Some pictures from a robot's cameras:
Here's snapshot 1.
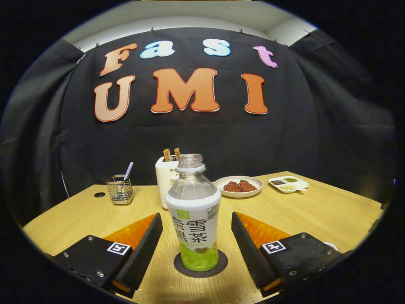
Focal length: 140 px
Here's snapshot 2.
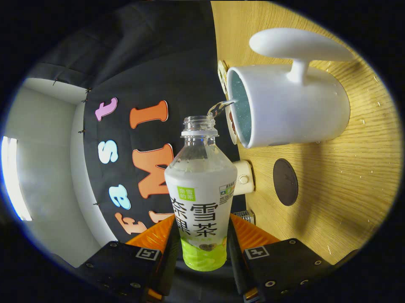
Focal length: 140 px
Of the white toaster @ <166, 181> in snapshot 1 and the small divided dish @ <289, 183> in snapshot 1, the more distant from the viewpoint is the small divided dish.
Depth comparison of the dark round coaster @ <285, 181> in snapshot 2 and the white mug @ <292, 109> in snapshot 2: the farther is the dark round coaster.
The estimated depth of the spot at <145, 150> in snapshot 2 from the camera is 30.3 inches.
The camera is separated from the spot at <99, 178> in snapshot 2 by 35.2 inches.
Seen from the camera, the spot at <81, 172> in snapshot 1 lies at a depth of 21.7 inches.
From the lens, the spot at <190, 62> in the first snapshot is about 23.7 inches away.
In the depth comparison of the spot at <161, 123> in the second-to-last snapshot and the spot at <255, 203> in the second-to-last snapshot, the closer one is the spot at <255, 203> in the second-to-last snapshot.
